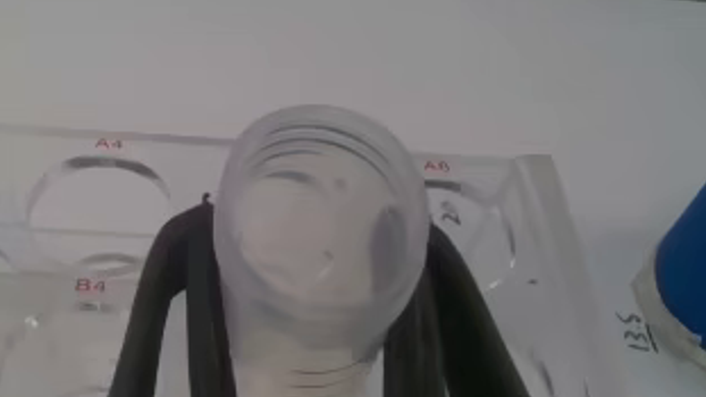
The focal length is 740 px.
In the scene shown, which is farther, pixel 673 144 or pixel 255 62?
pixel 673 144

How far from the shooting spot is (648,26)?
34.9 cm

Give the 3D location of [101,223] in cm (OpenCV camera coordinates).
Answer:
(-5.2, 0.5, 14.6)

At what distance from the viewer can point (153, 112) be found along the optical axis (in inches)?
9.84

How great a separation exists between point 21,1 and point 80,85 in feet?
0.159

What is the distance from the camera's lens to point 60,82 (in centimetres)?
24.7

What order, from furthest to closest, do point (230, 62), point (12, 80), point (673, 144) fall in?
1. point (673, 144)
2. point (230, 62)
3. point (12, 80)

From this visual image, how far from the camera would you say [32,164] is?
146 millimetres

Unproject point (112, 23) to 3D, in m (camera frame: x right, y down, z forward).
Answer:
(-0.090, -0.065, 0.271)

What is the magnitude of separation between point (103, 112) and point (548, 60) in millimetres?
179

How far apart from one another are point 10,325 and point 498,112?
8.14 inches

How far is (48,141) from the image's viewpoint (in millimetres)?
149

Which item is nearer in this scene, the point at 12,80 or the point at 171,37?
the point at 12,80

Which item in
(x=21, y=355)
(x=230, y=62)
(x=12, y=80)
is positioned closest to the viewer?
(x=21, y=355)

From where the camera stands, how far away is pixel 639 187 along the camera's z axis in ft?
0.934

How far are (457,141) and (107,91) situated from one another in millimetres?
125

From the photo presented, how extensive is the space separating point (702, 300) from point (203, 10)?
19.8cm

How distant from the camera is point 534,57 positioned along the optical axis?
31.7cm

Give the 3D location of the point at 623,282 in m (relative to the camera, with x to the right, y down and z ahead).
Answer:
(0.086, 0.028, 0.254)

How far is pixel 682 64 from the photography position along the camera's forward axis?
13.27 inches

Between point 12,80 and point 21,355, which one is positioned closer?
point 21,355

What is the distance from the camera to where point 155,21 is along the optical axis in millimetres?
277

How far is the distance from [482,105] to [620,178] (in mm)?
56
